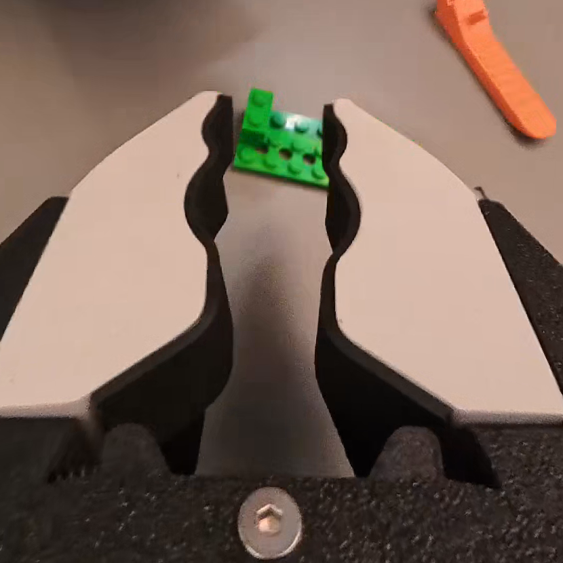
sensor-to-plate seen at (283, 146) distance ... 175 mm
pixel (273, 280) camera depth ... 167 mm
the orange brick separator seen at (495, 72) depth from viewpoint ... 200 mm
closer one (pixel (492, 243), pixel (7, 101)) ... pixel (492, 243)
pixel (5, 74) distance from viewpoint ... 165 mm
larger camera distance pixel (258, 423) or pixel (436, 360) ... pixel (258, 423)
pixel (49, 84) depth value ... 167 mm
